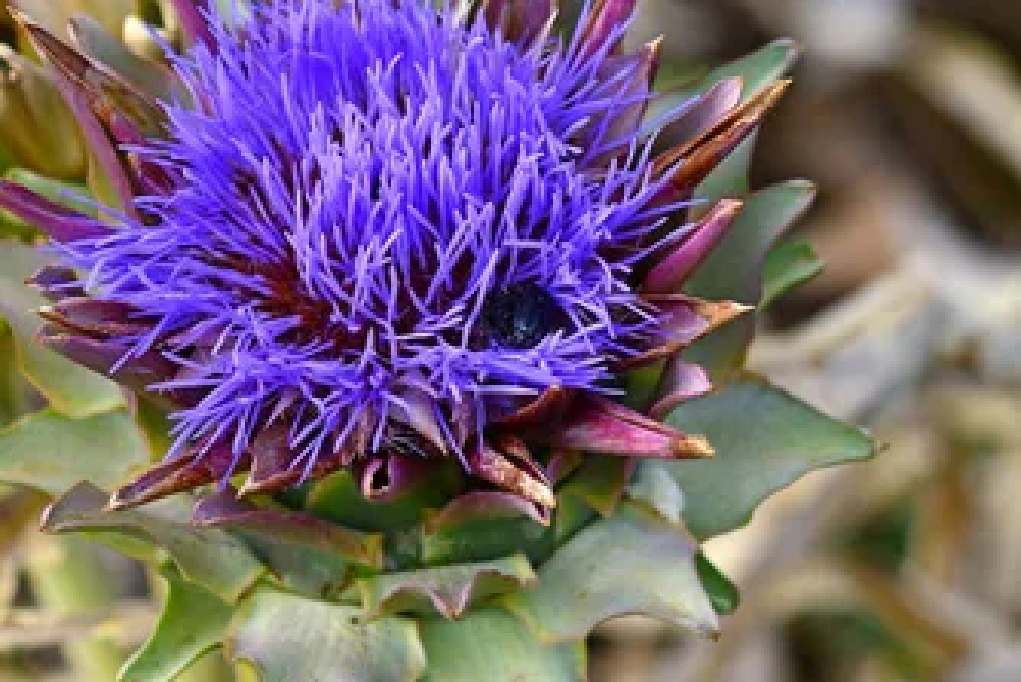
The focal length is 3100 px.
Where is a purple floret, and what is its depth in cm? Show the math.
Pixel: (380, 224)
Opposite edges: (87, 292), (649, 163)
Span in pixels = sqrt((649 - 87)^2 + (292 - 163)^2) = 577 px
Physical span: about 7.1 cm
Distance from the camera = focal length * physical span / span in pixels = 3100 * 7.1 / 577 = 38.1 cm
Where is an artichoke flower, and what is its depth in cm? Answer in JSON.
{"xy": [411, 322], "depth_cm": 37.9}
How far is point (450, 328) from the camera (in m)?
0.377
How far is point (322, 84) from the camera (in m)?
0.382
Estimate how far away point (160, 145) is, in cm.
38.2
